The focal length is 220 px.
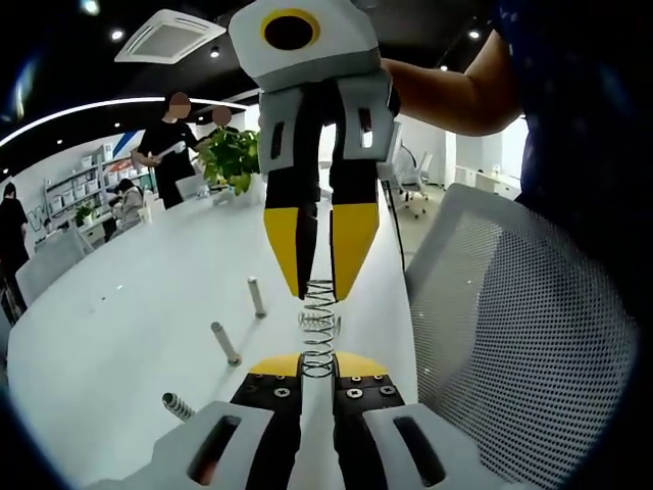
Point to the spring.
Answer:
(318,331)

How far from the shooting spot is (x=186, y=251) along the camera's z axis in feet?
1.56

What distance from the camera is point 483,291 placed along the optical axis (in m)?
0.18

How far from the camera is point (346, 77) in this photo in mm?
97

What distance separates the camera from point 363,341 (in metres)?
0.23

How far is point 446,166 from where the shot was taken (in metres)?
3.99

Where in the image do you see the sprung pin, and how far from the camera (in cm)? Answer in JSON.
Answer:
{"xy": [176, 407], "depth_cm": 10.2}

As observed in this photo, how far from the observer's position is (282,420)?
54 millimetres

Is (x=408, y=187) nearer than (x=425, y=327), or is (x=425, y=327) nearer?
(x=425, y=327)

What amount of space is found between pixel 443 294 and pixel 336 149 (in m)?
0.23

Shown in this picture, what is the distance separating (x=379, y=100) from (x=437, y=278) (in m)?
0.24

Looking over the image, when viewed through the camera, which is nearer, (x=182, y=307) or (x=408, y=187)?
(x=182, y=307)

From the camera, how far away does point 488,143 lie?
2.97m

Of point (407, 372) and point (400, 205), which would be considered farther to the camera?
point (400, 205)

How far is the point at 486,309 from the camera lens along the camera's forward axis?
16.6 cm

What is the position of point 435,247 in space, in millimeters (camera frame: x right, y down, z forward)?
(168, -9, 290)

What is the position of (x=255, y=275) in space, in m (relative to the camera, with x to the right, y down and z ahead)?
(-0.117, 0.037, 0.365)

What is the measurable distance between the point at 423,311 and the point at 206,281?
35.8 cm

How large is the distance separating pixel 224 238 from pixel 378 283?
0.41 metres
